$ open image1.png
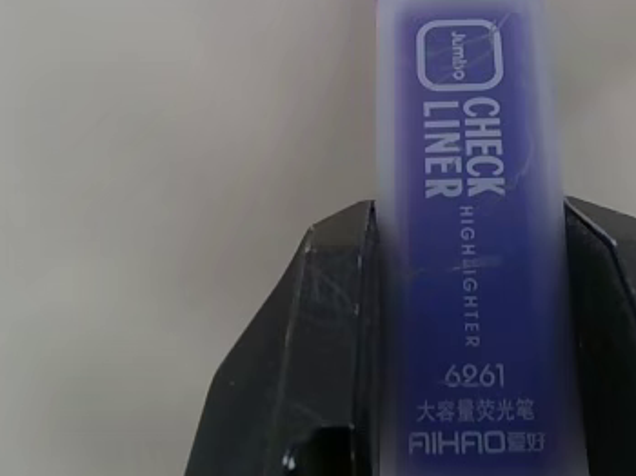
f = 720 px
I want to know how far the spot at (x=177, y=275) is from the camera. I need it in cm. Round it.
11 centimeters
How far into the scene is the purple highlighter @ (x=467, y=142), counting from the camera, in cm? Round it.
8 centimeters
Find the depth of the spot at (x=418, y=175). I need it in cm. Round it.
8 centimeters
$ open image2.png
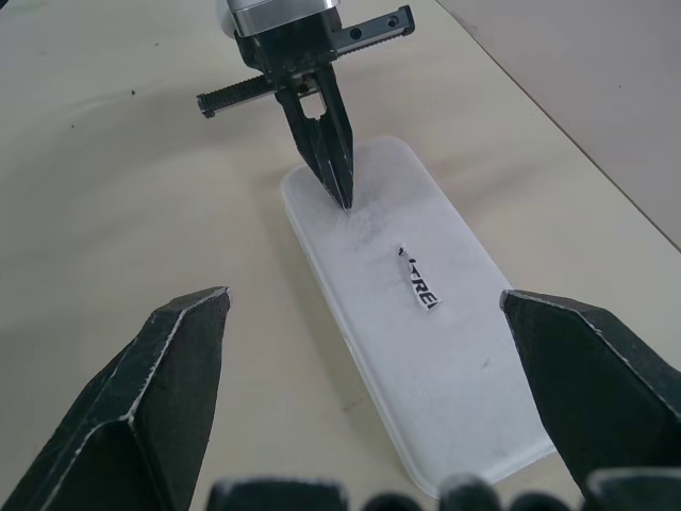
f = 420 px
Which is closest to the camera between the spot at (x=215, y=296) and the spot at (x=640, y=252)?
the spot at (x=215, y=296)
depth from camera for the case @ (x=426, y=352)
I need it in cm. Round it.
22 centimeters
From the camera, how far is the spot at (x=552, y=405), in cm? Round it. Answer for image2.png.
8 centimeters
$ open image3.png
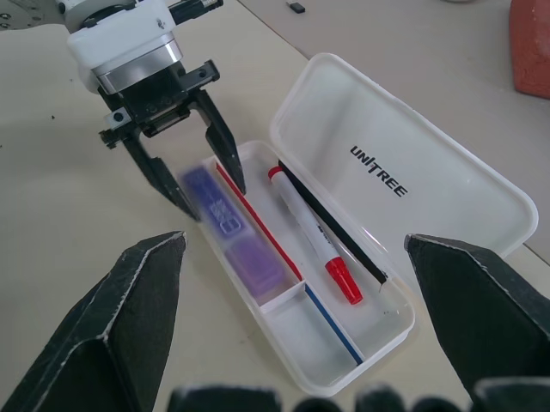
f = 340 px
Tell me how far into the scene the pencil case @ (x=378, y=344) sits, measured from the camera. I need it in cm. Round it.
22 centimeters
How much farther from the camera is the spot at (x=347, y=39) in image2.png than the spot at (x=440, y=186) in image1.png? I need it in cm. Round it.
13 centimeters
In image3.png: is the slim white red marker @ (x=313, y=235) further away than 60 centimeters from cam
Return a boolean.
false
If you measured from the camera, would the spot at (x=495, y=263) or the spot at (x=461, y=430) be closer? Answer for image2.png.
the spot at (x=461, y=430)
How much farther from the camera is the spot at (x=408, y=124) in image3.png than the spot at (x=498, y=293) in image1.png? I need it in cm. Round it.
15 centimeters
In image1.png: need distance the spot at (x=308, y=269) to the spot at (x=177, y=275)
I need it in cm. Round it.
4 centimeters
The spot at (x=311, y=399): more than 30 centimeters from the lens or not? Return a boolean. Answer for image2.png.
false
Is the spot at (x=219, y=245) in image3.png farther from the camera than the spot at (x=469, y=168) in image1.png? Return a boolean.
true
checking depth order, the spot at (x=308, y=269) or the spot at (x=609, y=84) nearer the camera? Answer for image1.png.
the spot at (x=308, y=269)
